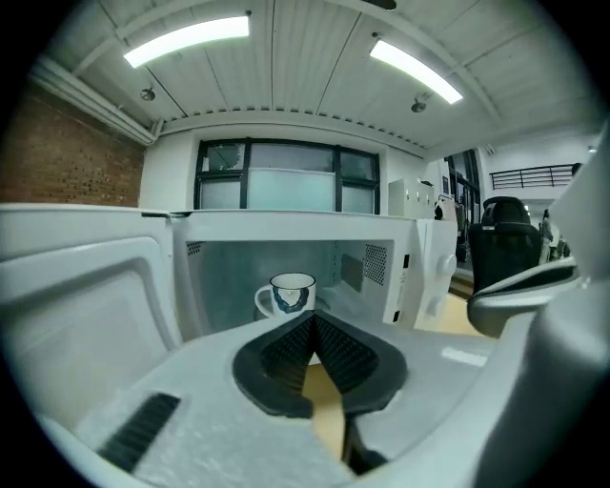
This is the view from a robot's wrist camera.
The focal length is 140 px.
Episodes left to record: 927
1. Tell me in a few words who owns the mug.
Can't tell from the photo.
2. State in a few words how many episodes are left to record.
927 episodes
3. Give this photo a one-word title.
Microwave
4. How far back from the lens is the white cup at <289, 294>? (Unit: centimeters)
20.0 cm
5. How far back from the lens is the spot at pixel <306, 233>? (Unit: centimeters)
16.3 cm
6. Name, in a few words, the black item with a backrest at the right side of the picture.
An office chair
7. Find the real distance, not the image one, between the white cup at <289, 294> and the spot at pixel <306, 233>. (Unit: centimeters)
9.5 cm
